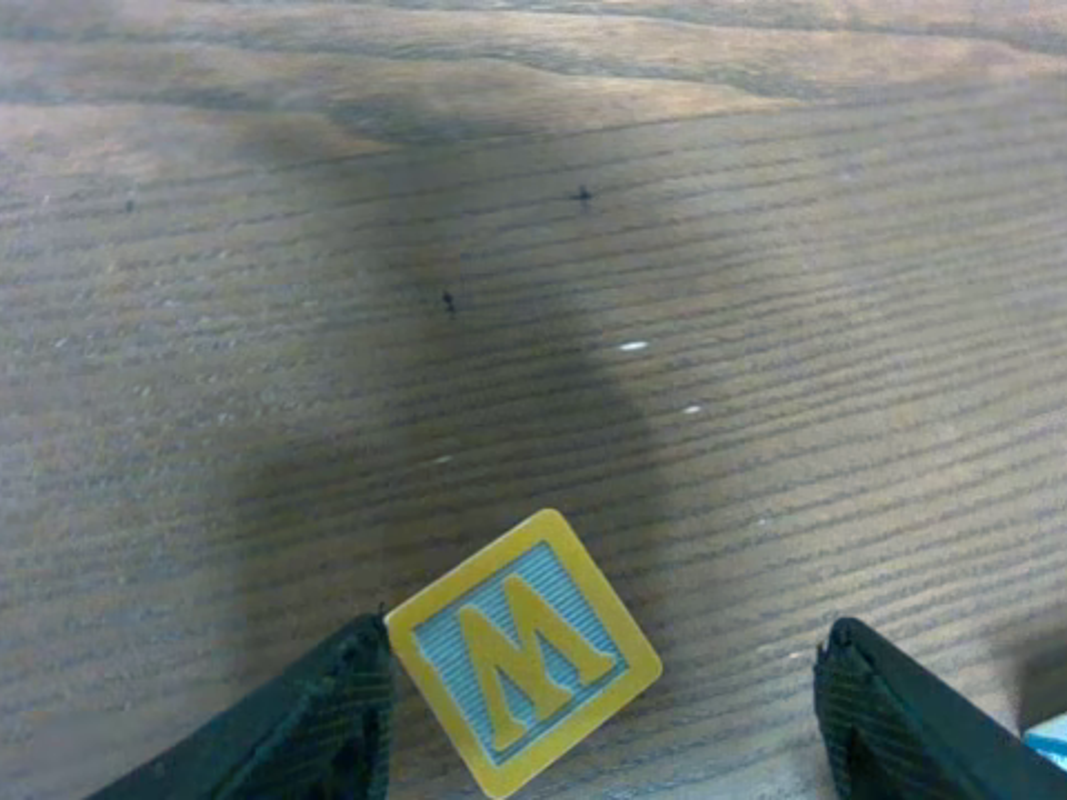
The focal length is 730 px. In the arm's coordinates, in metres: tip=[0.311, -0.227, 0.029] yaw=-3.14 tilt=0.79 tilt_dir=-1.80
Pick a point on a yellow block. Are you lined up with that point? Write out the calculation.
Yellow block: pixel (525, 654)
Spot straight below the gripper: (591, 653)
Offset right in the image ≈ -0.009 m
Offset up in the image ≈ 0.000 m
Image right, in the arm's axes = (cos(yaw), sin(yaw)) = (cos(-3.14), sin(-3.14)) = (-1.000, -0.002)
Image up, in the arm's axes = (-sin(yaw), cos(yaw)) = (0.002, -1.000)
Move = offset right × image right + offset up × image up = -0.009 × (-1.000, -0.002) + 0.000 × (0.002, -1.000) = (0.009, 0.000) m
Target = tip + move = (0.311, -0.227) + (0.009, 0.000) = (0.320, -0.227) m
Distance to move = √(0.009² + 0.000²) = 0.009 m
Lined up (within 0.02 m)? 0.009 < 0.02, so yes
